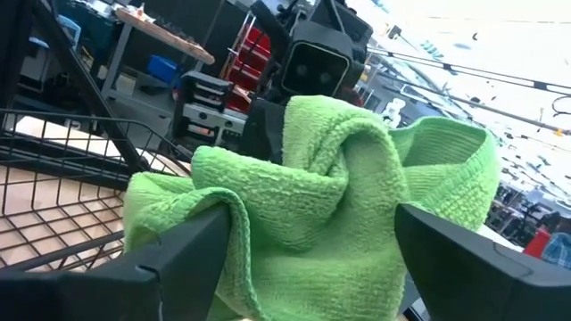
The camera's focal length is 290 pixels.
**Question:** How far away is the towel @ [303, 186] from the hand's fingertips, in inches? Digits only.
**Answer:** 0.5

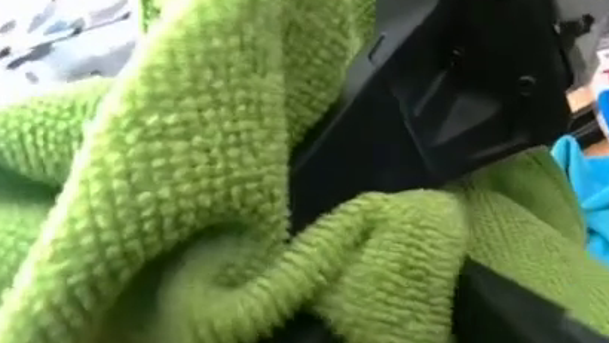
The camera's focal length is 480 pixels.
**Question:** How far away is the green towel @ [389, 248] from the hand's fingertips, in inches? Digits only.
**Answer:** 1.2

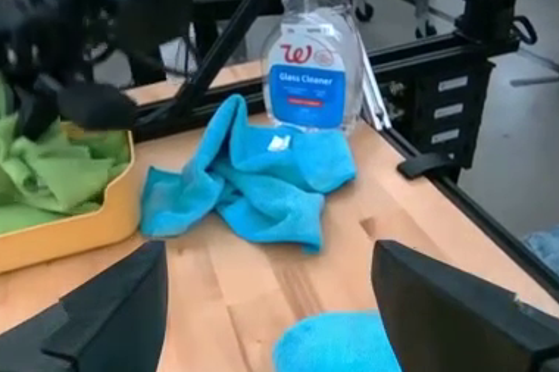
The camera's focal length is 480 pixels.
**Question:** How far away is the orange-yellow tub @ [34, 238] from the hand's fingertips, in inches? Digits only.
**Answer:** 14.4

